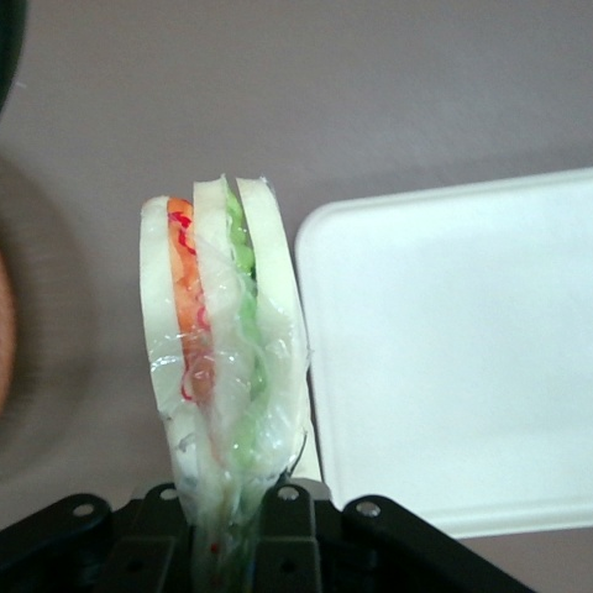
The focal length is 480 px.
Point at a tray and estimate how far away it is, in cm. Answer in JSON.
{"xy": [498, 347], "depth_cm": 35.8}
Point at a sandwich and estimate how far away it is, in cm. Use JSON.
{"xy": [220, 358], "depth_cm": 12.3}
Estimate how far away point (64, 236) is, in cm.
36.6
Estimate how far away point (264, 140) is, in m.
0.351
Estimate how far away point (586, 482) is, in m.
0.367
